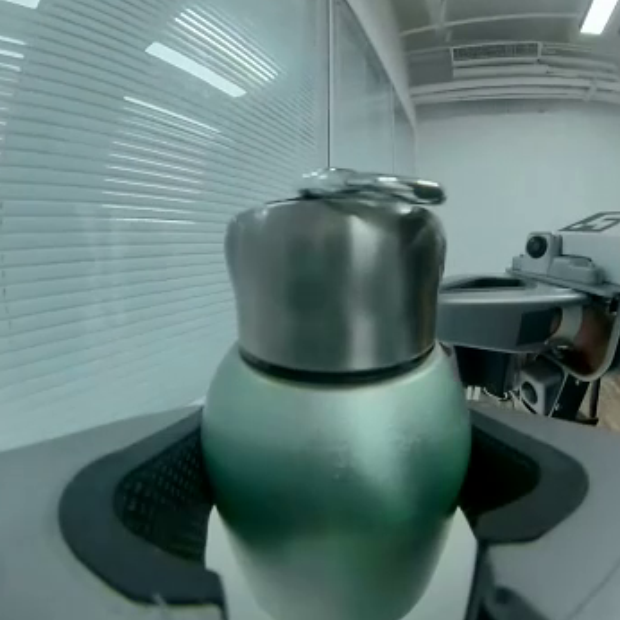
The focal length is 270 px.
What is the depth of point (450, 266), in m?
2.932
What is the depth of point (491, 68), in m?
2.036
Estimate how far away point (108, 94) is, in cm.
32.2
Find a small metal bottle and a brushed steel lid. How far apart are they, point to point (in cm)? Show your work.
Small metal bottle: at (334, 452), depth ≈ 6.6 cm
Brushed steel lid: at (337, 280), depth ≈ 6.8 cm
Difference in the image plane ≈ 4.6 cm
Depth difference = 6.8 - 6.6 = 0.2 cm
Total distance = √(difference in the image plane² + depth difference²) = √(4.6² + 0.2²) = 4.6 cm
